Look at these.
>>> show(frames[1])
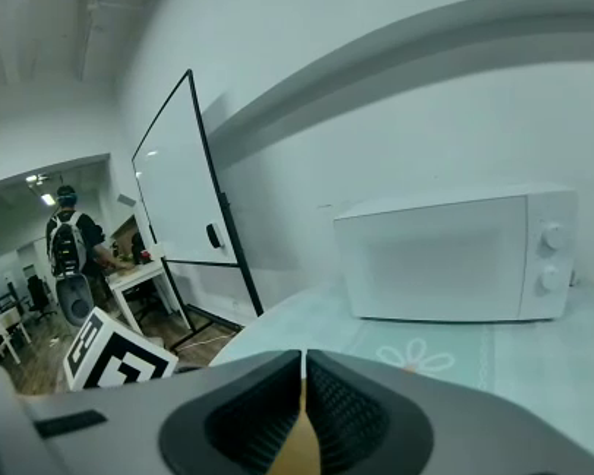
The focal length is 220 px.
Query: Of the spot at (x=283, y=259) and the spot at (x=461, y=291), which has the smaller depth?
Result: The spot at (x=461, y=291)
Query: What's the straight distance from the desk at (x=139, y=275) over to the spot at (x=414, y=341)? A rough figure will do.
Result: Roughly 224 centimeters
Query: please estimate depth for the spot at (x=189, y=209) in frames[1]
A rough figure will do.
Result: Roughly 109 centimeters
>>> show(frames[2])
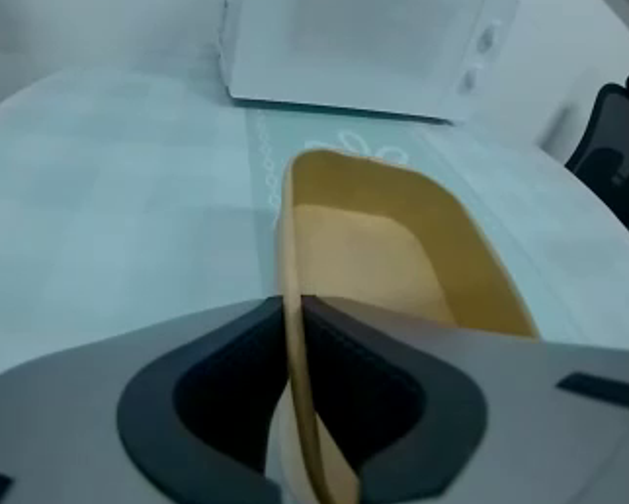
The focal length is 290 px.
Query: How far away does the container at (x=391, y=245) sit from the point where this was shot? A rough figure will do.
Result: Roughly 19 centimeters
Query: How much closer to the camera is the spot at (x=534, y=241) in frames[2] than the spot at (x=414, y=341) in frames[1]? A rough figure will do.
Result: 6 centimeters
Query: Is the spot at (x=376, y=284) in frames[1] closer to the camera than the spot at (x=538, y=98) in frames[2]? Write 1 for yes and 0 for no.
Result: 1
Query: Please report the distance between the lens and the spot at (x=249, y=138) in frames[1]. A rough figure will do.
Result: Roughly 110 centimeters
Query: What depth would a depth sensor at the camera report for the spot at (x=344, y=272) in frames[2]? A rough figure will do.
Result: Roughly 17 centimeters
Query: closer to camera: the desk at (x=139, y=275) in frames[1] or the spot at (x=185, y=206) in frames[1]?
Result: The spot at (x=185, y=206) in frames[1]
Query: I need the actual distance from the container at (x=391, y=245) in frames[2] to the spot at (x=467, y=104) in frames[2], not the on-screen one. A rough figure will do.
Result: Roughly 44 centimeters
